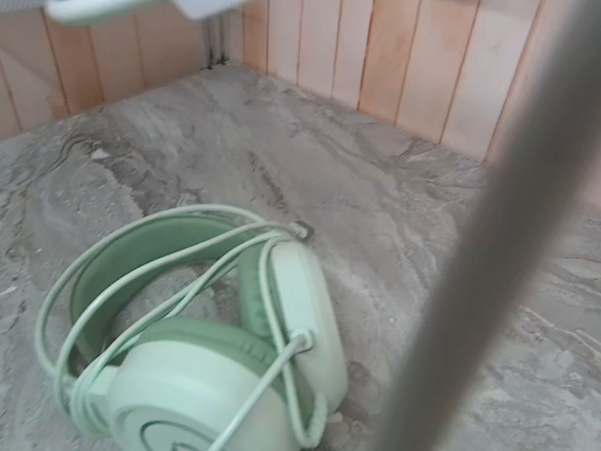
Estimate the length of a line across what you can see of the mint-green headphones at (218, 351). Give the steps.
Real size ≈ 15.0 cm
Edges: (75, 422), (328, 297)
Size in pixels = √((328 - 75)² + (422 - 297)²) = 282 px
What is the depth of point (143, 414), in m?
0.210
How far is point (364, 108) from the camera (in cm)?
68.0
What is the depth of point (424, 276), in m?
0.398
